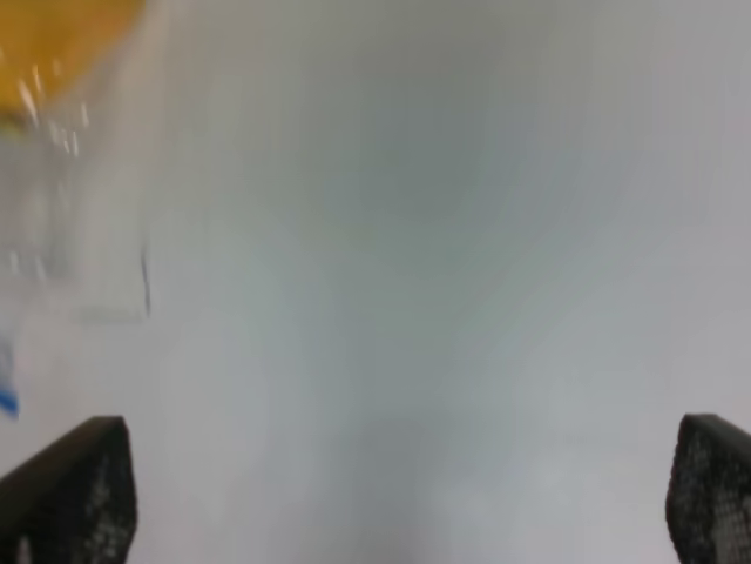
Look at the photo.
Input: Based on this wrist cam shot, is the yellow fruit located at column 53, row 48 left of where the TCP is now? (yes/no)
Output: yes
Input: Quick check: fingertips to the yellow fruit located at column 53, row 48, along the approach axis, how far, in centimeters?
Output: roughly 22.7 centimeters
